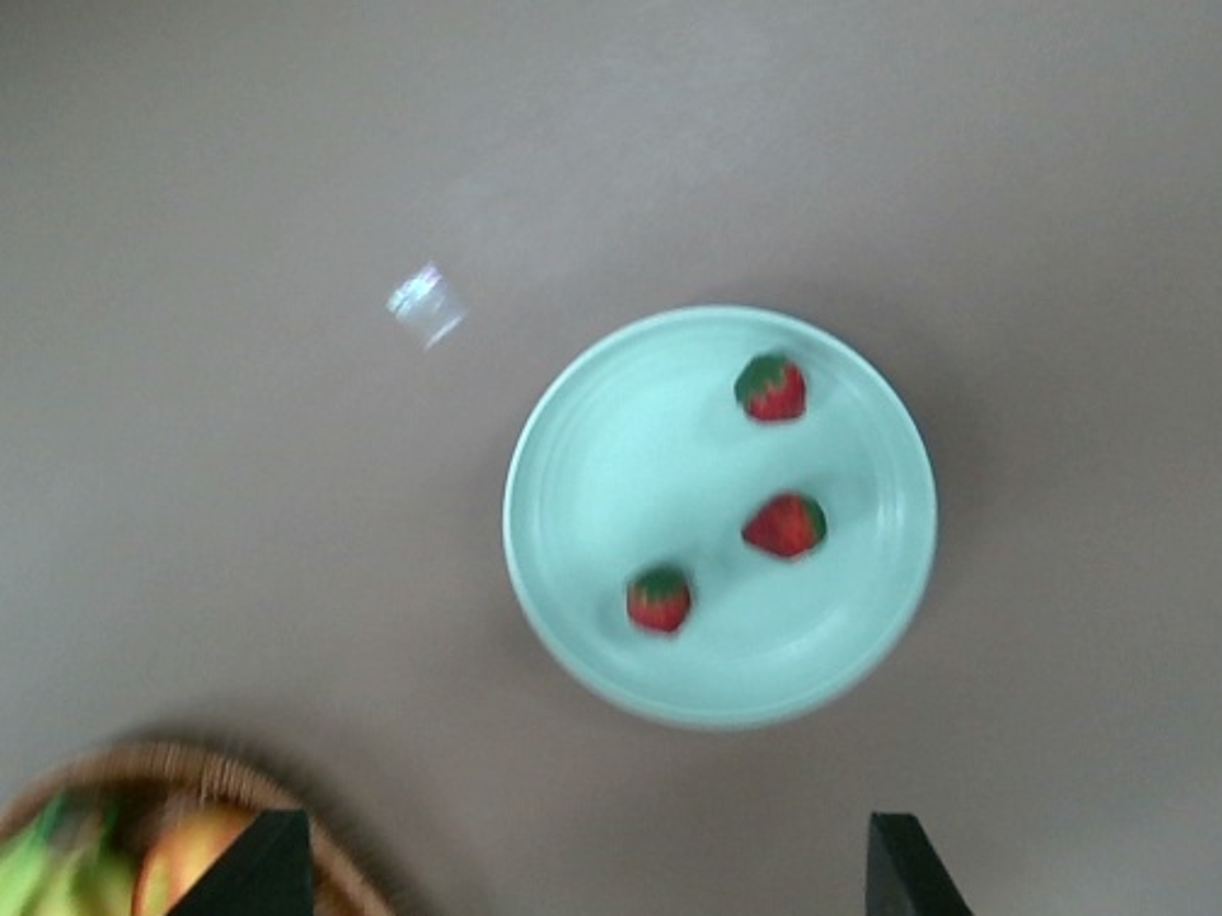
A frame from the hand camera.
Prompt: If a sorter got both items wrong, which would it have put in the 'small' bin: the strawberry at pixel (771, 387) or the plate at pixel (640, 467)?
Response: the plate

Prompt: If the image were mirrored left to right before planning, on which side, right or left, would the brown wicker basket at pixel (161, 781) appear?
Response: right

Prompt: Comparing the plate at pixel (640, 467) with the strawberry at pixel (771, 387), is it an error to call the plate at pixel (640, 467) the larger one?
Response: no

